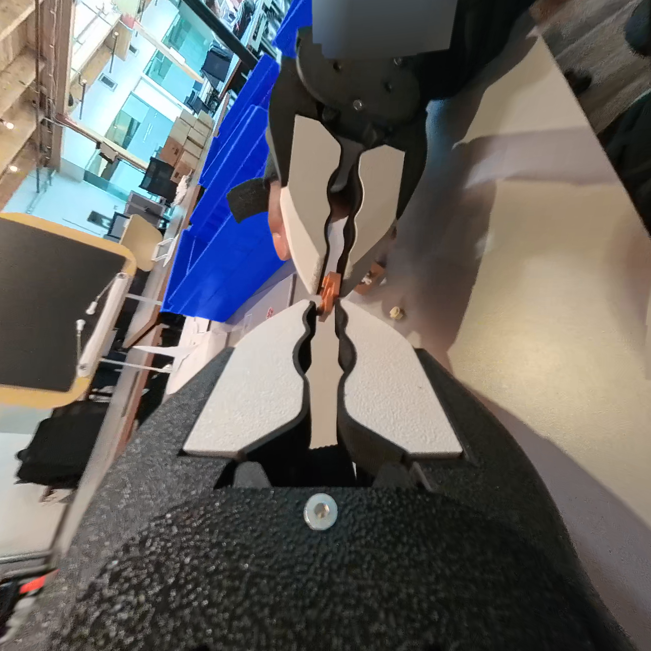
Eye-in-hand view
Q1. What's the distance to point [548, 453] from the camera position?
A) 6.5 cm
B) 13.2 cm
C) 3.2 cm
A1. B

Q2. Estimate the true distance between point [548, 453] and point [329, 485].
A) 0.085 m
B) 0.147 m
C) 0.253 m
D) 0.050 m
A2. B

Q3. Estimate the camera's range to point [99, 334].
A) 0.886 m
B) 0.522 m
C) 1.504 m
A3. B

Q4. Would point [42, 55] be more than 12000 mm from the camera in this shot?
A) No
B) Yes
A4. A

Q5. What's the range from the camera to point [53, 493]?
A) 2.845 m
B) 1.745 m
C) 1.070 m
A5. A

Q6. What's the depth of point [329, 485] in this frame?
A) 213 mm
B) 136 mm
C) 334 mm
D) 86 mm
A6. A

